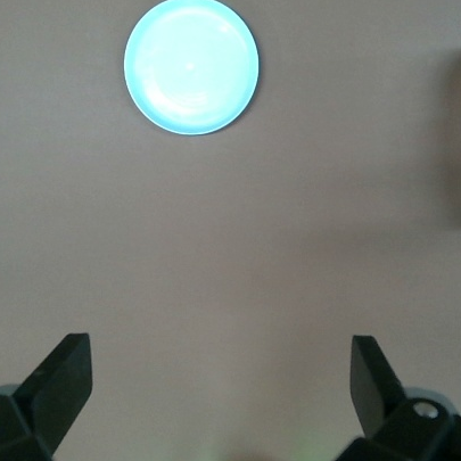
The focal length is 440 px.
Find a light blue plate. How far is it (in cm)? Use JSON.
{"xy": [190, 58], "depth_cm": 61.7}
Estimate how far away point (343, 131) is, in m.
0.628
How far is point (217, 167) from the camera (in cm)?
64.2
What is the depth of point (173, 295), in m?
0.671
